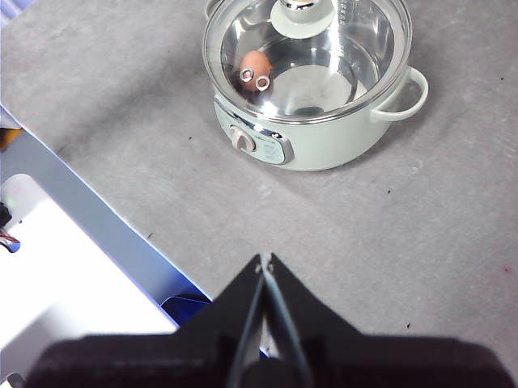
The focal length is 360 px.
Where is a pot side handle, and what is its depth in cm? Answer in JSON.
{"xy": [414, 76], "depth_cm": 40.5}
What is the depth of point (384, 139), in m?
0.51
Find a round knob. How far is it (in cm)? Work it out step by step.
Pixel: (244, 141)
Endpoints: (231, 134), (254, 149)
Apparent span = sqrt((254 - 231)**2 + (149 - 134)**2) = 27 px
Real span ~ 3.4 cm
Depth = focal length * real span / apparent span = 360 * 3.4 / 27 = 45.3 cm
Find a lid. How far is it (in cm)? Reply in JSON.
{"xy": [292, 61], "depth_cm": 55.1}
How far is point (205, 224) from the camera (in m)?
0.50
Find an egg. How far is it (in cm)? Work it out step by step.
Pixel: (256, 66)
Endpoints: (239, 70), (270, 70)
Apparent span = 270 - 239 = 31 px
Real span ~ 3.5 cm
Depth = focal length * real span / apparent span = 360 * 3.5 / 31 = 40.6 cm
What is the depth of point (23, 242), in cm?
52.0
